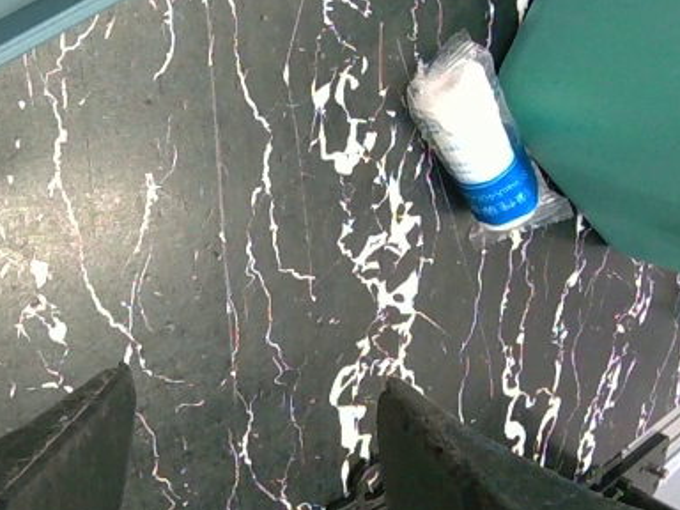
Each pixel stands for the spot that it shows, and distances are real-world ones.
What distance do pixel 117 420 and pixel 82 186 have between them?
105 millimetres

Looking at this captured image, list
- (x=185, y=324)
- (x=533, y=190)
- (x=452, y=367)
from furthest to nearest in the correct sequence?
(x=452, y=367) → (x=533, y=190) → (x=185, y=324)

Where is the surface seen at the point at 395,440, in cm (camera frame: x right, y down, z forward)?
(1.0, 3.3, 12.4)

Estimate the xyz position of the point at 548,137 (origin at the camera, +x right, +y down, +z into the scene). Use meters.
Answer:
(0.094, -0.053, 0.333)

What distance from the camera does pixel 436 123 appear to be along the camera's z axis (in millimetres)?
291

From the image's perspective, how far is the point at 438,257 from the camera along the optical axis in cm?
35.0

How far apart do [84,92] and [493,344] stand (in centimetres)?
28.3

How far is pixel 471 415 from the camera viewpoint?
0.419 meters

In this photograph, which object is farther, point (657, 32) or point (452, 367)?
point (452, 367)

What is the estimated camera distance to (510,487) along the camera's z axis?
8.6 cm

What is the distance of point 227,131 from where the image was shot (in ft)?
0.801

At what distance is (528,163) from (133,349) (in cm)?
19.3

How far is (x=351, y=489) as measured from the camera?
0.355 m

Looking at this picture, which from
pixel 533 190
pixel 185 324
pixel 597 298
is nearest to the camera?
pixel 185 324

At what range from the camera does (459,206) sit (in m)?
0.350

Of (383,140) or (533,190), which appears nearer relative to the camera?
(383,140)

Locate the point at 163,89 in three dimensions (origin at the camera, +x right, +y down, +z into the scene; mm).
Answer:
(-57, -53, 222)

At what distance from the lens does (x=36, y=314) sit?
0.211 meters

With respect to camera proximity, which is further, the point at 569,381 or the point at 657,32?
the point at 569,381

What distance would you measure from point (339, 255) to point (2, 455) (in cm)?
21.8

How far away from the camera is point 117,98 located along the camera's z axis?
212 millimetres

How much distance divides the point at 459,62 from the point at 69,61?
0.155 m

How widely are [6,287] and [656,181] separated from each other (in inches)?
10.60
